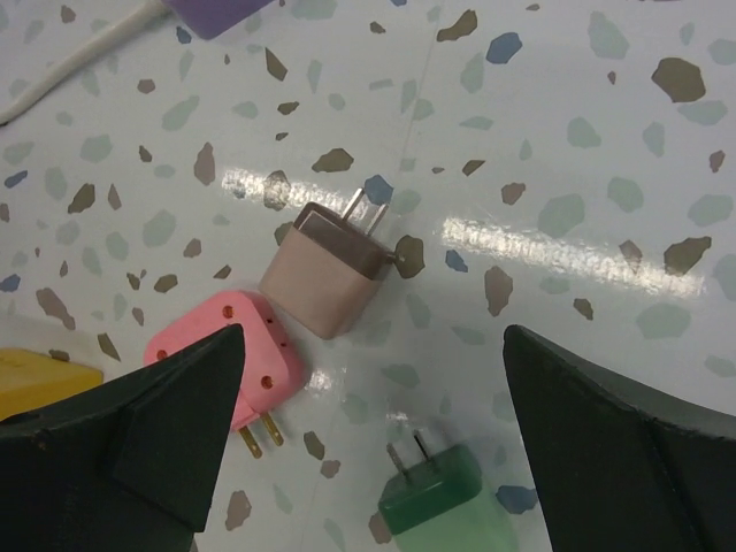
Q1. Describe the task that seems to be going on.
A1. The gripper seems to be getting ready to pick up one of the plug adapters lying on the surface.

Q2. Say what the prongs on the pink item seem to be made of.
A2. They seem to be made of metal.

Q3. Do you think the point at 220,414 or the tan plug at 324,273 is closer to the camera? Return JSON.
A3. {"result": "point at 220,414"}

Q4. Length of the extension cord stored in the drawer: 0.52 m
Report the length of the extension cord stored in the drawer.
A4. The extension cord in the drawer is 0.52 m long.

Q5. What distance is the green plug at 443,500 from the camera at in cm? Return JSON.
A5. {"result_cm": 17.0}

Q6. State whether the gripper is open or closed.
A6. It is open.

